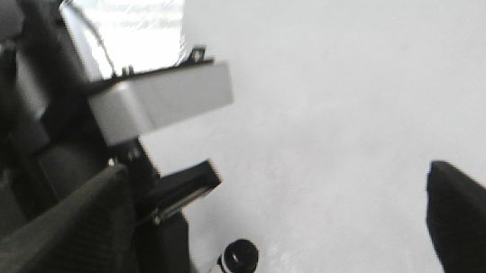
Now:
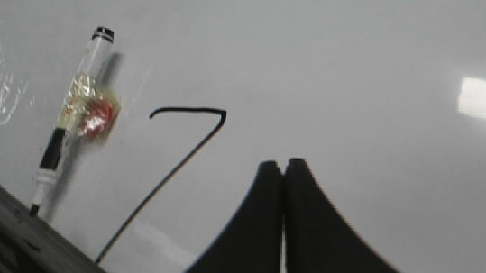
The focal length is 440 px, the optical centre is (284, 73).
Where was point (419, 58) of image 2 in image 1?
out of view
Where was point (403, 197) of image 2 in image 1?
out of view
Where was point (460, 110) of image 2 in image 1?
out of view
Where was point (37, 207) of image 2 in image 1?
out of view
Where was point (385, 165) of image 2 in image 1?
out of view
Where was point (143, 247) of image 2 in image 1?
out of view
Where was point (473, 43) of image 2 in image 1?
out of view
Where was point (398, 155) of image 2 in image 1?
out of view
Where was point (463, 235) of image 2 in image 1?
out of view
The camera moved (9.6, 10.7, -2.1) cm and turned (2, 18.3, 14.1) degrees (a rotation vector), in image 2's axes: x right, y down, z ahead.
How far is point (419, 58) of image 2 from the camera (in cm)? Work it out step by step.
In image 1: out of view, so can't triangulate
Estimated depth ≈ 25.3 cm
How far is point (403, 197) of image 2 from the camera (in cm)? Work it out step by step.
In image 1: out of view, so can't triangulate
Estimated depth ≈ 22.7 cm
